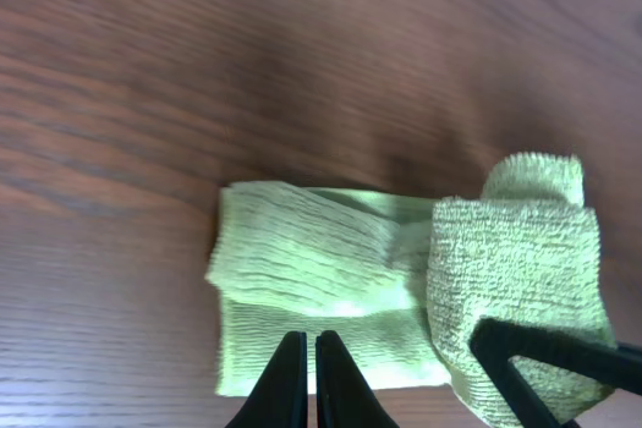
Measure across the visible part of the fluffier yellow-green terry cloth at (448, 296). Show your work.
Actual span: about 16.7 cm
Endpoints: (221, 321), (597, 281)
Apparent span = sqrt((597 - 221)^2 + (321 - 281)^2) = 378 px
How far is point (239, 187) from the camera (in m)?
0.215
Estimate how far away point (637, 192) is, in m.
0.356
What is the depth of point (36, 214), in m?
0.183
